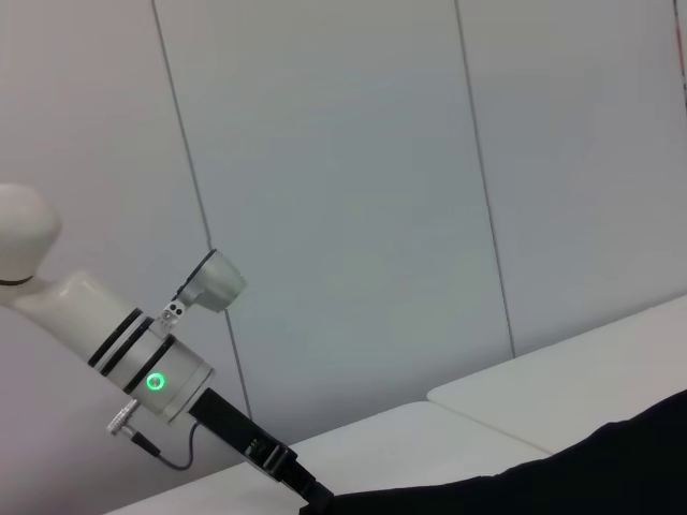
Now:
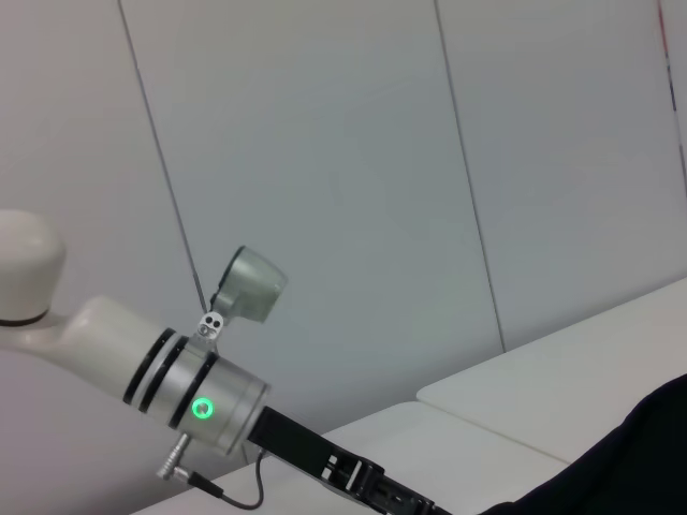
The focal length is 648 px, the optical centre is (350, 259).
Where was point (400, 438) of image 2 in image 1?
[411, 435]
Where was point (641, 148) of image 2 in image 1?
[655, 162]
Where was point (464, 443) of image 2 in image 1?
[473, 442]
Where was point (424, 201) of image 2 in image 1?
[440, 206]
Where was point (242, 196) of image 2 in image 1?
[264, 195]
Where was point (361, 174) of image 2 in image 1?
[380, 177]
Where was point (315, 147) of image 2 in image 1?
[336, 150]
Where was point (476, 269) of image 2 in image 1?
[488, 275]
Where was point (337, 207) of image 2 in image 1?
[356, 209]
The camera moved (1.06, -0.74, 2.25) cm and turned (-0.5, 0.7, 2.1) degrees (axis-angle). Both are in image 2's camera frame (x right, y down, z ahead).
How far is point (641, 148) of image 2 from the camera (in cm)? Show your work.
Match in image 1: (655, 162)
Lens distortion: small
Without the rotation = (655, 162) rotated by (0.5, -0.7, -2.1) degrees = (642, 146)
Shift in y = 146 - 148 = -2 px, too small to triangulate
Depth by eye ≈ 99.9 cm
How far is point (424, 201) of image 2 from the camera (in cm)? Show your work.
Match in image 1: (440, 206)
Lens distortion: small
Without the rotation = (440, 206) rotated by (0.5, -0.7, -2.1) degrees = (430, 197)
Shift in x = 430 - 424 = 6 px, too small to triangulate
Depth by eye ≈ 87.5 cm
